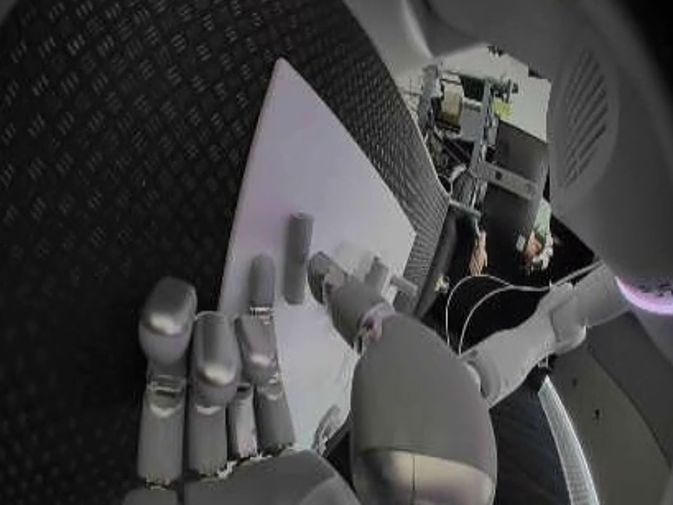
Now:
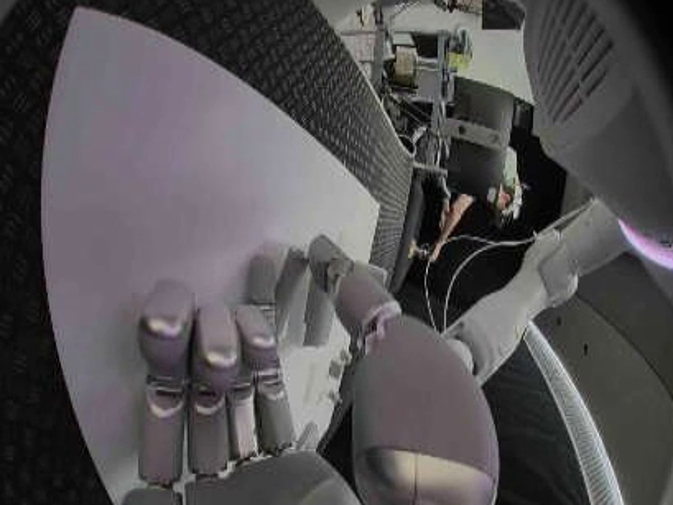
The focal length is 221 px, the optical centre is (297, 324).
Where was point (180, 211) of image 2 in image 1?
[302, 202]
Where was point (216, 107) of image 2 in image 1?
[329, 144]
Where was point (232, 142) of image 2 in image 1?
[334, 168]
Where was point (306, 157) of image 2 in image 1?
[370, 186]
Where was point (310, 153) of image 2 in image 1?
[373, 184]
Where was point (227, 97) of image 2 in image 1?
[335, 139]
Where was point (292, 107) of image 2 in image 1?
[367, 150]
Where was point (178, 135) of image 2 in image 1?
[310, 156]
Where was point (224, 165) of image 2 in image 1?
[328, 181]
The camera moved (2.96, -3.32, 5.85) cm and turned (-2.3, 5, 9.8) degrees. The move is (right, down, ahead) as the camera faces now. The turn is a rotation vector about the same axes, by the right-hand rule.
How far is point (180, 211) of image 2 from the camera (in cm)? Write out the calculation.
Same point in image 1: (302, 202)
Lens distortion: too large to triangulate
Depth ≈ 8.2 cm
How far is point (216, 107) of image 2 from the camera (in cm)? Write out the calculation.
Same point in image 1: (329, 144)
Lens distortion: too large to triangulate
Depth ≈ 7.8 cm
